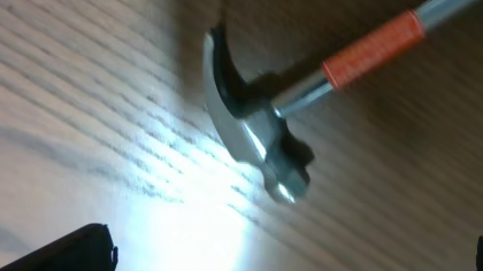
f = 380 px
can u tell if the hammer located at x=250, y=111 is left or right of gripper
left

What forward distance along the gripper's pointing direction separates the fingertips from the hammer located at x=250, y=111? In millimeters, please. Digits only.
46

